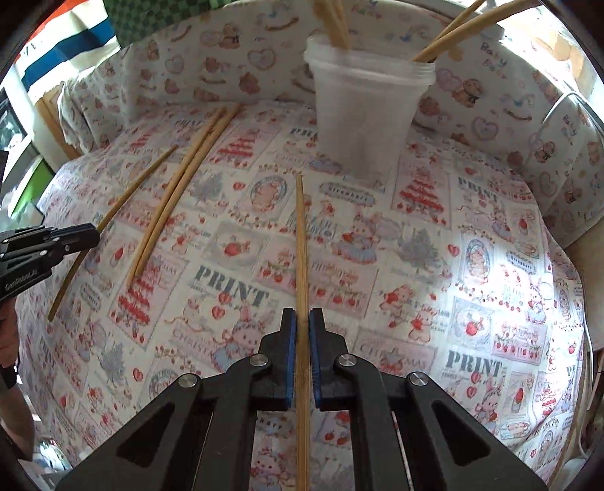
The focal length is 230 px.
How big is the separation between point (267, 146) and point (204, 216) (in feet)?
0.304

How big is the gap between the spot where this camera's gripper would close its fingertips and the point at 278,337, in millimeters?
40

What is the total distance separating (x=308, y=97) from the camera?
0.229 meters

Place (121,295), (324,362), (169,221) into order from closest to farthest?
(324,362) < (121,295) < (169,221)

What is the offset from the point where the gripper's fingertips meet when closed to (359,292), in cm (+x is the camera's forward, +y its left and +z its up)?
(0.9, -3.4, 1.3)

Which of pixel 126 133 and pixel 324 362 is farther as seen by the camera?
pixel 126 133

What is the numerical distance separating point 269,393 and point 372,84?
159 mm

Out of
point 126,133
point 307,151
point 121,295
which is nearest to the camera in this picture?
point 121,295

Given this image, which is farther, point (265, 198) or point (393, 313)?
point (265, 198)

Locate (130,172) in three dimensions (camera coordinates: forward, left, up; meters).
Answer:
(0.208, 0.204, 0.098)

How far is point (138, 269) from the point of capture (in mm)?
145

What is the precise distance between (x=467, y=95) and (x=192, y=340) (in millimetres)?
326

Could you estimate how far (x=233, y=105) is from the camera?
0.817 ft

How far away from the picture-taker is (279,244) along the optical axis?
6.14 inches

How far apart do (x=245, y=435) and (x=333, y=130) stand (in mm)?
189

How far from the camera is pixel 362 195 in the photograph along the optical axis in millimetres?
173

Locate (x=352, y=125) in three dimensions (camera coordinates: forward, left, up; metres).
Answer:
(0.147, -0.036, 0.094)

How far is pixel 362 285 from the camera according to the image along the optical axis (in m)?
0.140

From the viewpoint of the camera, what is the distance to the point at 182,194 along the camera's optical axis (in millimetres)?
183

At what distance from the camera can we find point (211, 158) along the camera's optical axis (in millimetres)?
202

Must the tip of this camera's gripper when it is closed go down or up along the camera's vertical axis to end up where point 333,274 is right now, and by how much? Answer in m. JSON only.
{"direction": "up", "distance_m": 0.024}

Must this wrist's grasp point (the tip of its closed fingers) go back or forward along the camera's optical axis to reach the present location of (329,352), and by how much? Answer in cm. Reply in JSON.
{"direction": "back", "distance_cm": 4.8}

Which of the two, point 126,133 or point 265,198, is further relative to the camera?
point 126,133

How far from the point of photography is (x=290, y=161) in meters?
0.193

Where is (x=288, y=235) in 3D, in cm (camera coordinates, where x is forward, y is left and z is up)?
(15.9, 0.9, 1.3)

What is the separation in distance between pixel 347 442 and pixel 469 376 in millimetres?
88

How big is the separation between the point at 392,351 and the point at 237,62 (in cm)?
32.4
